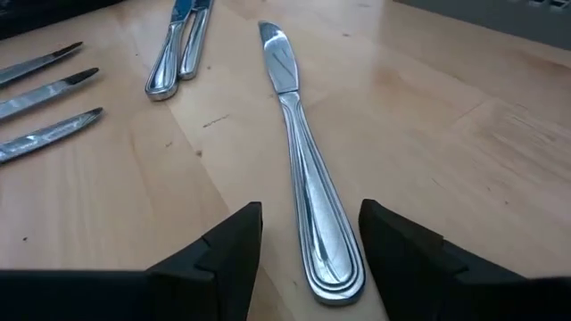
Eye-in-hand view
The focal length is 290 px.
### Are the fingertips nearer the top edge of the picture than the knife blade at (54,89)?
no

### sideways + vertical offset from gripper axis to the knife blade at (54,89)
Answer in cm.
16.7 to the left / 3.4 up

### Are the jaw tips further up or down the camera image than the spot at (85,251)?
up

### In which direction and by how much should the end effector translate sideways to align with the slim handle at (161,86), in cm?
8.9 to the left

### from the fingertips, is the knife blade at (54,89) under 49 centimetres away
yes

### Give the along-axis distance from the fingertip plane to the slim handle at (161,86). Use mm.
90

